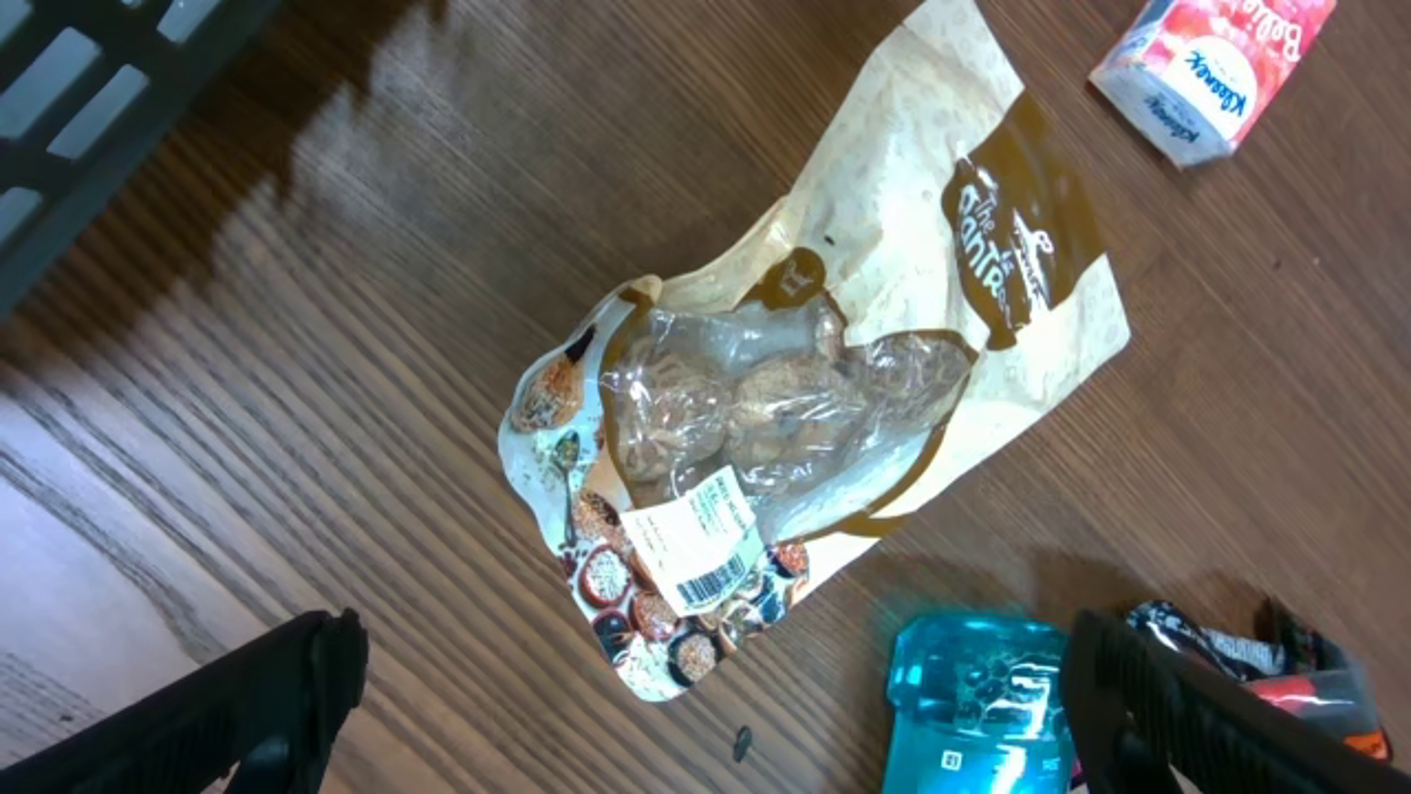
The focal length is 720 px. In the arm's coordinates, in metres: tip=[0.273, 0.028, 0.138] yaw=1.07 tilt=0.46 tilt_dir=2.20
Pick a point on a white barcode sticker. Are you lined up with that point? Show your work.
White barcode sticker: at (693, 537)
Where the gripper would land: (620, 494)
Gap right in the picture ≈ 0.022 m
Gap up in the picture ≈ -0.014 m
Picture right, in the arm's axes = (cos(yaw), sin(yaw)) = (cos(1.07), sin(1.07)) = (0.480, 0.877)
Picture up, in the arm's axes = (-sin(yaw), cos(yaw)) = (-0.877, 0.480)
Move = gap right × picture right + gap up × picture up = 0.022 × (0.480, 0.877) + (-0.014) × (-0.877, 0.480) = (0.023, 0.013) m
Target = tip + move = (0.273, 0.028) + (0.023, 0.013) = (0.296, 0.041) m
Length of the move = √(0.023² + 0.013²) = 0.026 m
Lined up (within 0.02 m)? 0.026 ≥ 0.02, so no
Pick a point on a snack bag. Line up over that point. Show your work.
Snack bag: at (781, 389)
Where the gripper would land: (620, 494)
Gap right in the picture ≈ 0.048 m
Gap up in the picture ≈ 0.032 m
Picture right, in the arm's axes = (cos(yaw), sin(yaw)) = (cos(1.07), sin(1.07)) = (0.480, 0.877)
Picture up, in the arm's axes = (-sin(yaw), cos(yaw)) = (-0.877, 0.480)
Move = gap right × picture right + gap up × picture up = 0.048 × (0.480, 0.877) + 0.032 × (-0.877, 0.480) = (-0.005, 0.057) m
Target = tip + move = (0.273, 0.028) + (-0.005, 0.057) = (0.268, 0.085) m
Length of the move = √((-0.005)² + 0.057²) = 0.057 m
Already lined up (within 0.02 m)? 0.057 ≥ 0.02, so no
